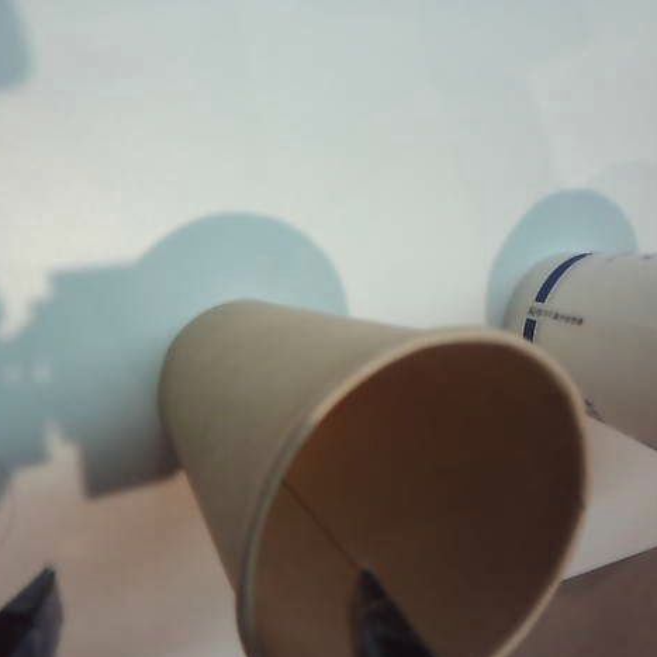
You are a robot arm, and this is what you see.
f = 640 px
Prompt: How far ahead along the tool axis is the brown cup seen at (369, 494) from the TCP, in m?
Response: about 0.067 metres

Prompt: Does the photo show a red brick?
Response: no

